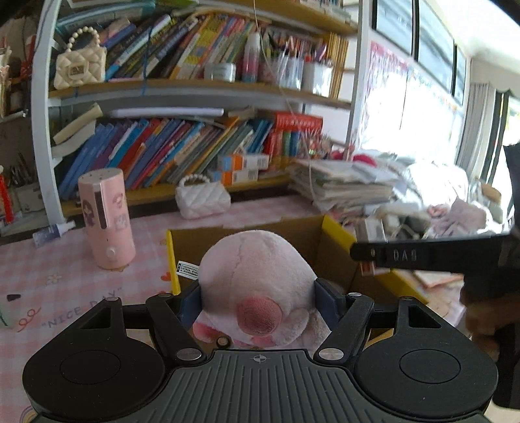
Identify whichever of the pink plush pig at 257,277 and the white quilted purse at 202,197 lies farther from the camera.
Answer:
white quilted purse
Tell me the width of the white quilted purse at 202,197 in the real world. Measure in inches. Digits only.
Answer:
5.1
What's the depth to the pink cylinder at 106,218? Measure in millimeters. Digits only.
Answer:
328
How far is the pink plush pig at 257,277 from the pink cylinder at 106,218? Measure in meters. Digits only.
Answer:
0.325
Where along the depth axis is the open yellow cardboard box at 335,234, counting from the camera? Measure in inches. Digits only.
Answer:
13.9
